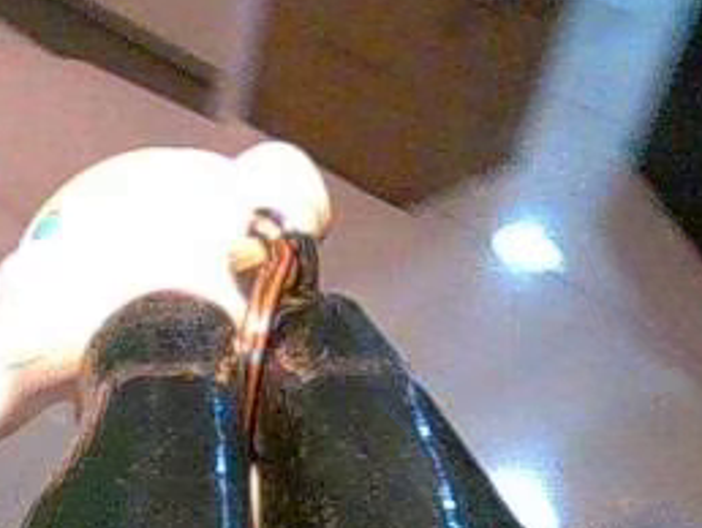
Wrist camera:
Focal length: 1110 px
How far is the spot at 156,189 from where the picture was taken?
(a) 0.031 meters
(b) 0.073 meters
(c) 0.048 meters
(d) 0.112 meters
d
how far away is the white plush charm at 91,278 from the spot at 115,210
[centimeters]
0.9 centimeters
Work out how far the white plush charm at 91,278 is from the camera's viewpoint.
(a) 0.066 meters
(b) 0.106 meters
b
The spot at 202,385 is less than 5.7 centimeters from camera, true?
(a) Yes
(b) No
b
